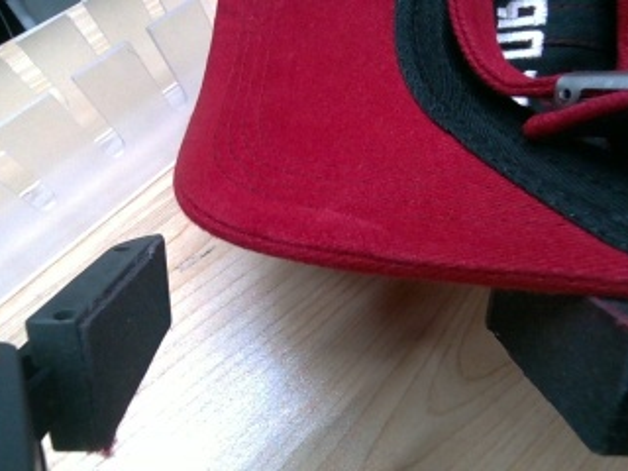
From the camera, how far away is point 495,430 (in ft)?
0.644

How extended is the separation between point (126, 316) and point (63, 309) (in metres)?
0.014

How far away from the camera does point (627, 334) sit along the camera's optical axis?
2.74 inches

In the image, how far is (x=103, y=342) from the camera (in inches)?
2.87

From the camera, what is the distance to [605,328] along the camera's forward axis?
7.4cm

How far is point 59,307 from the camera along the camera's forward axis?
70 mm

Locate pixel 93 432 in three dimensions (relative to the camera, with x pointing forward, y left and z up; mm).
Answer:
(71, 38, -34)

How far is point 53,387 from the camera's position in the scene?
6.8cm

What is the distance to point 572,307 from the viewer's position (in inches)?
3.19

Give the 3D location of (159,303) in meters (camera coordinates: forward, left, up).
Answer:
(0.099, 0.037, -0.016)

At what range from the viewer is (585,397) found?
0.077m

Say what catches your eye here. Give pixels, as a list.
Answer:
- clear slotted plastic rack (20, 126)

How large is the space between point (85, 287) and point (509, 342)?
0.299 ft

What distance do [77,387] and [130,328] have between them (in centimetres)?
1.6
